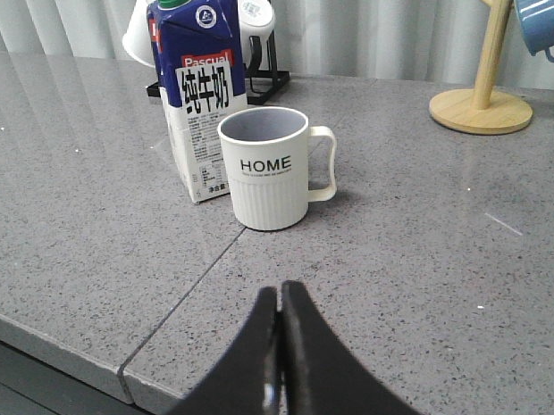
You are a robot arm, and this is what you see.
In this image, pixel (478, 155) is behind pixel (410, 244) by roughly 12 centimetres.
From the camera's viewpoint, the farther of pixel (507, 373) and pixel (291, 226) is pixel (291, 226).
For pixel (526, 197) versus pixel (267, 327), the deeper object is pixel (526, 197).
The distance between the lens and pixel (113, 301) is 36 centimetres.
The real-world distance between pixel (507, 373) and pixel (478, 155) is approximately 29 centimetres.
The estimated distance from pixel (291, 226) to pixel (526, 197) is 23 centimetres.
